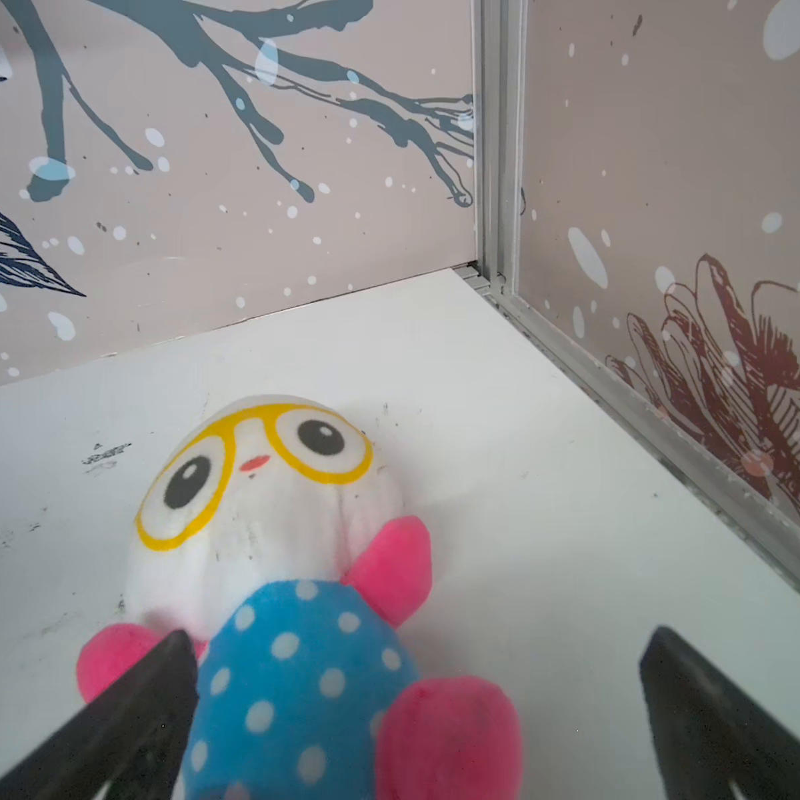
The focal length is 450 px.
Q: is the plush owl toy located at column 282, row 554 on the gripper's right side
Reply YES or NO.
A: NO.
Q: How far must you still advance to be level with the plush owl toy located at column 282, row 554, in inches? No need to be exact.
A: 2
